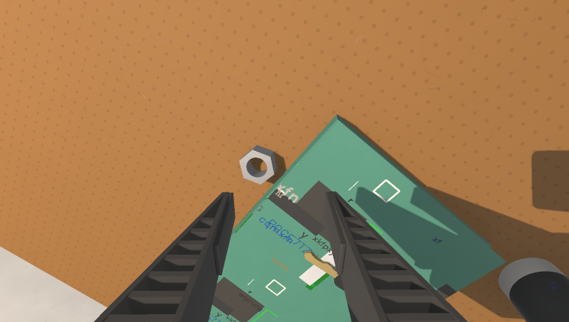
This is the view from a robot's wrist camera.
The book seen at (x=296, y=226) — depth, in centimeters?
About 21.9 centimeters
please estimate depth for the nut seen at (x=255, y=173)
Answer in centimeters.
About 22.1 centimeters
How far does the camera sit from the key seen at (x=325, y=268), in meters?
About 0.225 meters
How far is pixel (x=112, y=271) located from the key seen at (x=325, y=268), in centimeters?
About 24.0 centimeters
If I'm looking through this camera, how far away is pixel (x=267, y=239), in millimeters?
About 228 millimeters
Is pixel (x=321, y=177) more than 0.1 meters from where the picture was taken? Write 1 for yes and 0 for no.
1
